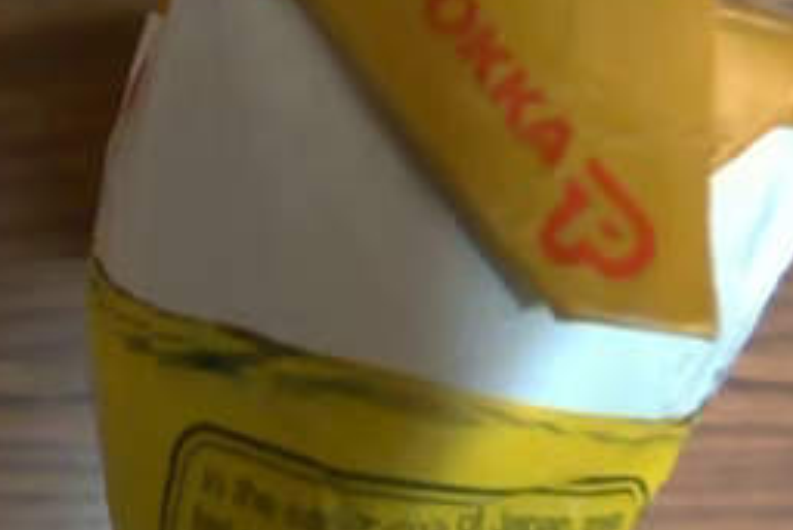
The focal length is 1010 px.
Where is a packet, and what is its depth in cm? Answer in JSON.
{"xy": [481, 150], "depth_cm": 5.2}
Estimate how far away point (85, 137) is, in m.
0.17
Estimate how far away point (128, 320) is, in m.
0.06
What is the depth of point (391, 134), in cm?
5.4
